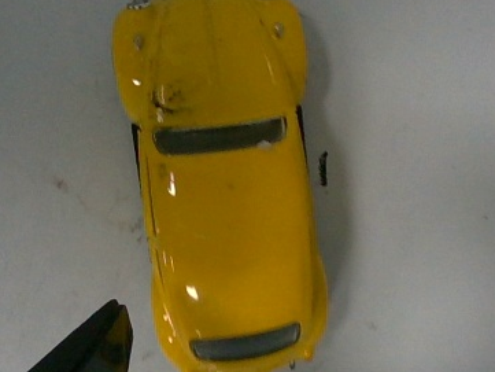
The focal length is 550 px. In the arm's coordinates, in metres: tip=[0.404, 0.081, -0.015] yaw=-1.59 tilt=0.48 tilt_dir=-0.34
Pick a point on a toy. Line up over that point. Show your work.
Toy: at (221, 183)
Spot straight below the gripper: (298, 272)
Gap right in the image ≈ -0.018 m
Gap up in the image ≈ 0.021 m
Image right, in the arm's axes = (cos(yaw), sin(yaw)) = (cos(-1.59), sin(-1.59)) = (-0.019, -1.000)
Image up, in the arm's axes = (-sin(yaw), cos(yaw)) = (1.000, -0.019)
Move = gap right × image right + gap up × image up = -0.018 × (-0.019, -1.000) + 0.021 × (1.000, -0.019) = (0.021, 0.018) m
Goal = tip + move = (0.404, 0.081) + (0.021, 0.018) = (0.425, 0.099) m
Length of the move = √(0.021² + 0.018²) = 0.028 m
Lined up to begin with (within 0.02 m)? 0.028 ≥ 0.02, so no
